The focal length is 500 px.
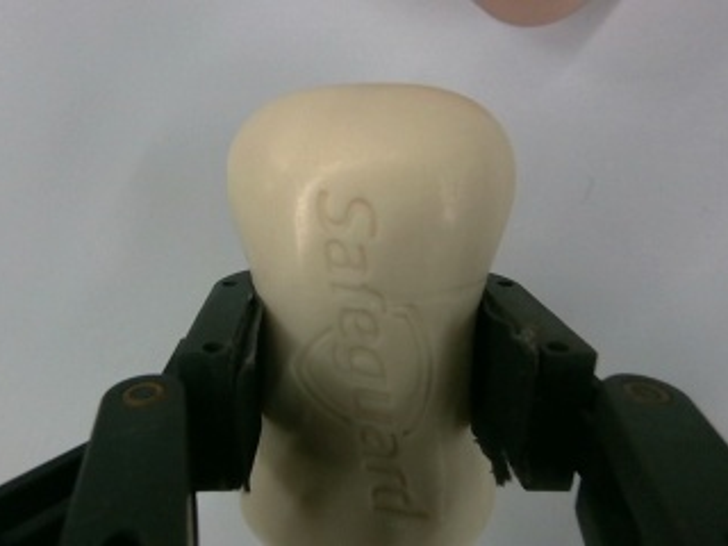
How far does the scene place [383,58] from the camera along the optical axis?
151mm

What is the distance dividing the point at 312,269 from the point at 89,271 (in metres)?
0.116

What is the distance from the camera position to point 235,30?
0.488 ft

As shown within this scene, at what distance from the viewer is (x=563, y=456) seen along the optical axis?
0.076 meters

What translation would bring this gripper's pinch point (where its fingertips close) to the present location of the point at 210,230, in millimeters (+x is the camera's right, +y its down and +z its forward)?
(-50, -21, 44)

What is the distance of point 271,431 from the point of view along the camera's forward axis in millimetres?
90

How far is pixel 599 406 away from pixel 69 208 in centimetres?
16.1

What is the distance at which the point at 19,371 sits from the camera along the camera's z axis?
164 mm

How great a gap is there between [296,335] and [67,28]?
0.137 m

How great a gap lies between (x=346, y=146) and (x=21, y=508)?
0.066 m

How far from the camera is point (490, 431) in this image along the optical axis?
0.086 metres

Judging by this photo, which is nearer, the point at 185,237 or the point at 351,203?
the point at 351,203

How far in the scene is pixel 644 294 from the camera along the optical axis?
0.161 meters

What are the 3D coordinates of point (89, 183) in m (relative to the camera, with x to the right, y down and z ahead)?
(-0.090, -0.030, 0.155)

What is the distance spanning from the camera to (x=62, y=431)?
168mm

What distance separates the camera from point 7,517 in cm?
5.7

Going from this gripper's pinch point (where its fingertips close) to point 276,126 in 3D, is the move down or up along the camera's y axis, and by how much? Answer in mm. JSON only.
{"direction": "up", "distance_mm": 32}

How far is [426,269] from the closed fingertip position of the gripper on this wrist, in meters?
0.036

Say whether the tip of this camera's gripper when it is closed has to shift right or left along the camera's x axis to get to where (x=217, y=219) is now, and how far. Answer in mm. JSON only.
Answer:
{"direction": "left", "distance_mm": 48}

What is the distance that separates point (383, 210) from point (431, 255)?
1.1cm

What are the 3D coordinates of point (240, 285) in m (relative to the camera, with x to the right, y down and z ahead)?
(-0.024, 0.002, 0.095)

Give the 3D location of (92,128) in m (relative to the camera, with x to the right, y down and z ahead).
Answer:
(-0.088, -0.047, 0.152)

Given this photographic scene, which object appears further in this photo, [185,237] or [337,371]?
[185,237]

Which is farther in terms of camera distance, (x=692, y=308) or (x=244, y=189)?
(x=692, y=308)

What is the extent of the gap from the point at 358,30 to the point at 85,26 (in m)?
0.086
